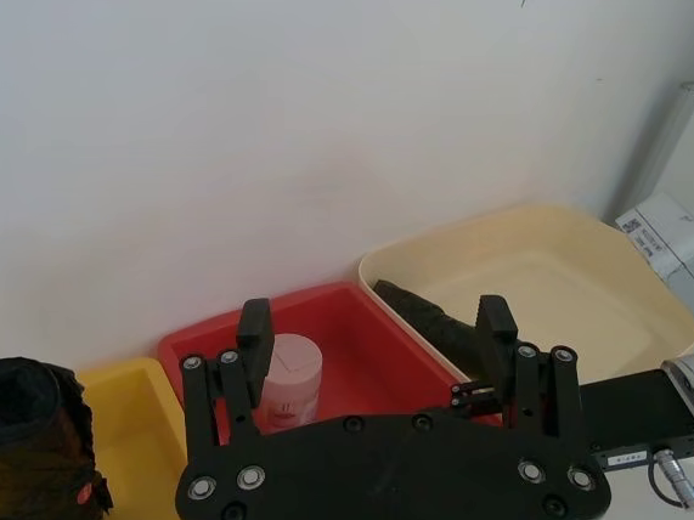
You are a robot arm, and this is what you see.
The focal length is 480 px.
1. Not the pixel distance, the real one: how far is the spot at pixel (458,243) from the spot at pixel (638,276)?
23.8 centimetres
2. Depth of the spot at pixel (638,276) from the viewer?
59.2 centimetres
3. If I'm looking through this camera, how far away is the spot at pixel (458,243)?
58.1 centimetres
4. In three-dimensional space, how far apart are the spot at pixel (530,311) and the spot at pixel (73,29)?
54.0 centimetres
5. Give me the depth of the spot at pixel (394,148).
43.5 centimetres
